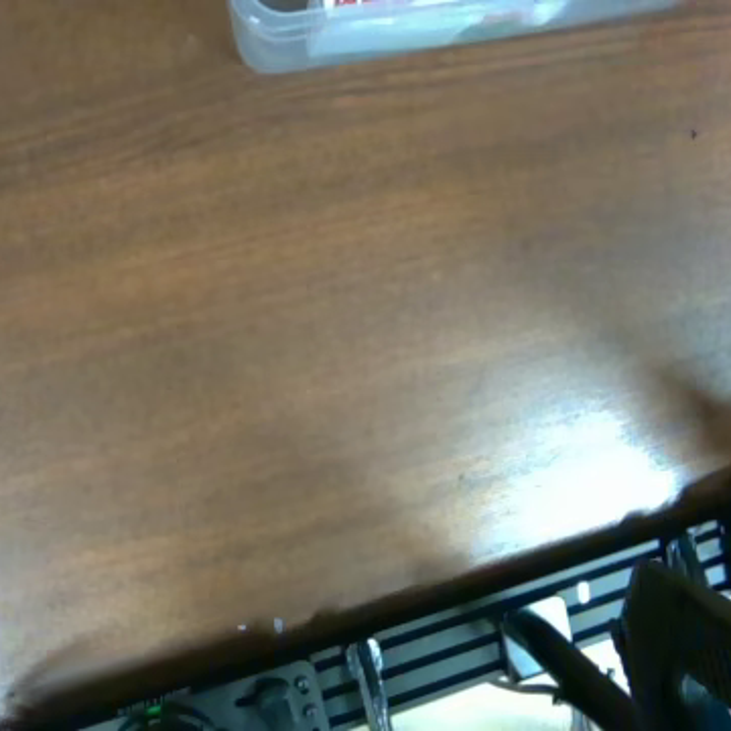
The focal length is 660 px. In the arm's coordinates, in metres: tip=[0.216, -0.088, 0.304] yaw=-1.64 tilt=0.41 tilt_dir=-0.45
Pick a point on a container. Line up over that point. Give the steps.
Container: pixel (295, 33)
Spot straight below the gripper: (224, 382)
Gap right in the picture ≈ 0.033 m
Gap up in the picture ≈ 0.179 m
Picture right, in the arm's axes = (cos(yaw), sin(yaw)) = (cos(-1.64), sin(-1.64)) = (-0.069, -0.998)
Picture up, in the arm's axes = (-sin(yaw), cos(yaw)) = (0.998, -0.069)
Move = gap right * picture right + gap up * picture up = 0.033 * (-0.069, -0.998) + 0.179 * (0.998, -0.069) = (0.176, -0.045) m
Goal = tip + move = (0.216, -0.088) + (0.176, -0.045) = (0.392, -0.133) m
Distance to move = sqrt(0.176^2 + (-0.045)^2) = 0.182 m
Lined up already (within 0.02 m)? 0.182 >= 0.02, so no
